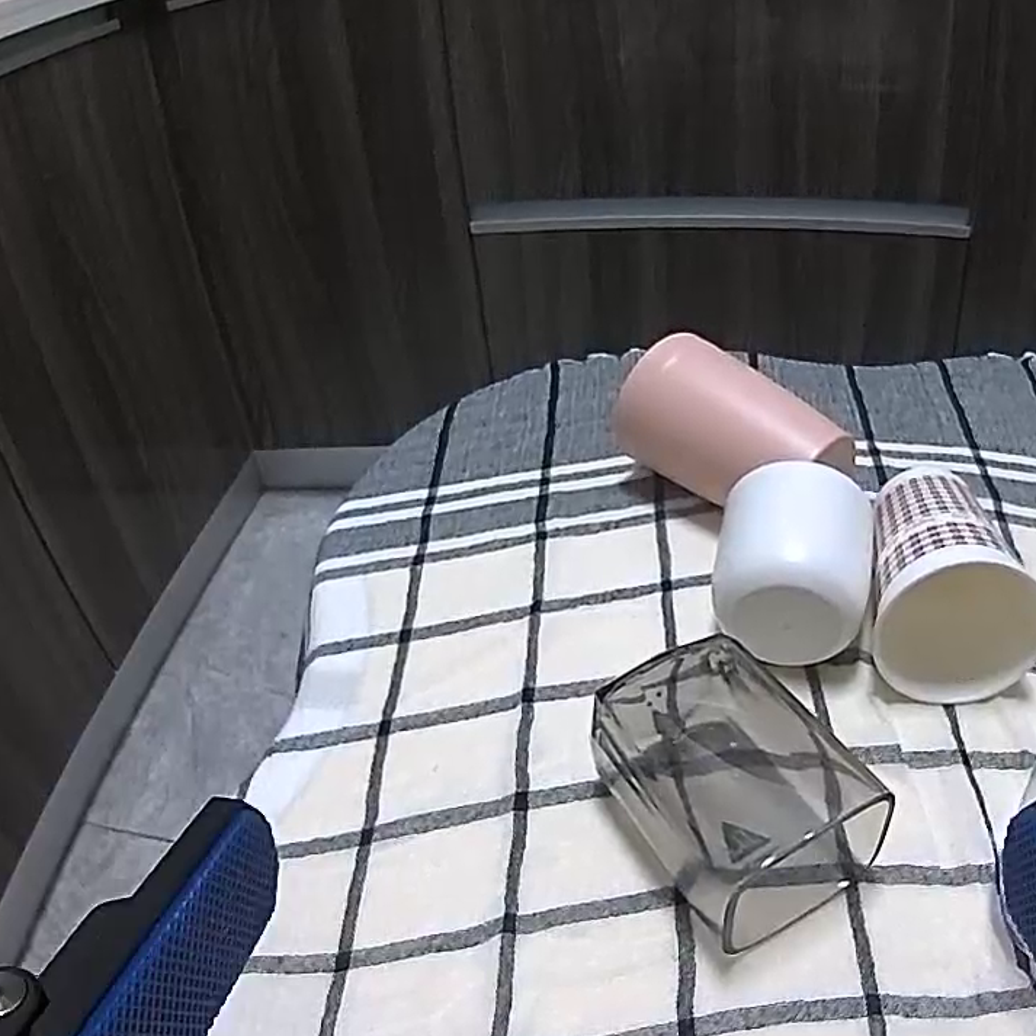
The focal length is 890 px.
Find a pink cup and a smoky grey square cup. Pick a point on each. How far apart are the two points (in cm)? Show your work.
Pink cup: at (724, 426), depth ≈ 41.7 cm
Smoky grey square cup: at (738, 789), depth ≈ 26.5 cm
Offset across the image ≈ 13.3 cm
Depth offset = 41.7 − 26.5 = 15.2 cm
Distance = √(offset across the image² + depth offset²) = √(13.3² + 15.2²) = 20.2 cm
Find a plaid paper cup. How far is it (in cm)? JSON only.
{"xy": [949, 586], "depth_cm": 32.5}
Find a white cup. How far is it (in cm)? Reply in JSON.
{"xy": [792, 564], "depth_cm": 34.2}
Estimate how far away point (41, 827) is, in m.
0.744
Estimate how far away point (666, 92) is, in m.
0.882
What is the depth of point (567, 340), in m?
1.097
